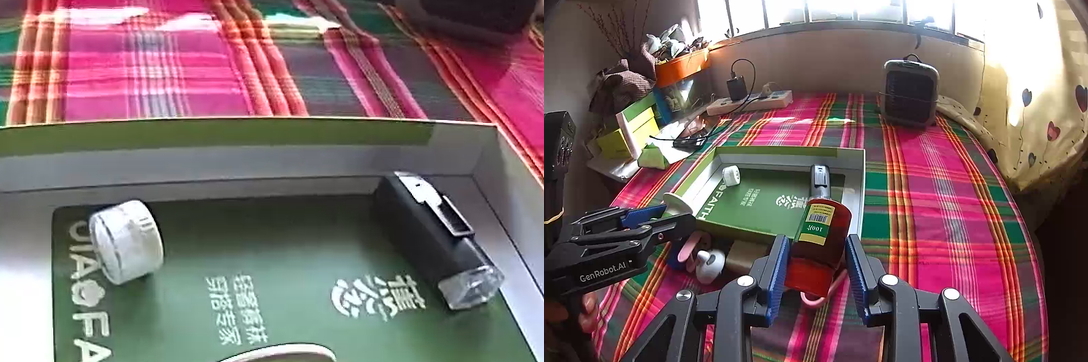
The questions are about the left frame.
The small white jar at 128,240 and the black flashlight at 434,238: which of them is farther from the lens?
black flashlight
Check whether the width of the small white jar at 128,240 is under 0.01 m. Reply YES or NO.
NO.
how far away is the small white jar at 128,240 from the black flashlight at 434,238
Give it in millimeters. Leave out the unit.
121
